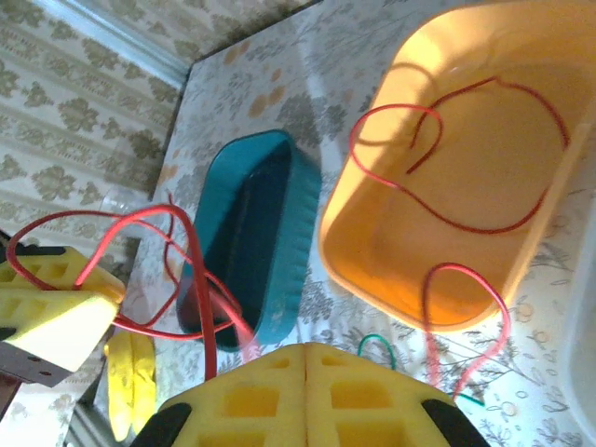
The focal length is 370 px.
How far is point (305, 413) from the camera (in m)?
0.06
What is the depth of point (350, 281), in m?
0.29
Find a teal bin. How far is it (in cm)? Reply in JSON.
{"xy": [255, 218], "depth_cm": 48.5}
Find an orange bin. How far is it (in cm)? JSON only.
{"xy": [501, 153], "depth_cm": 29.6}
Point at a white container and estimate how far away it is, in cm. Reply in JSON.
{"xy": [578, 351], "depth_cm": 19.2}
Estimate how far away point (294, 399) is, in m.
0.07
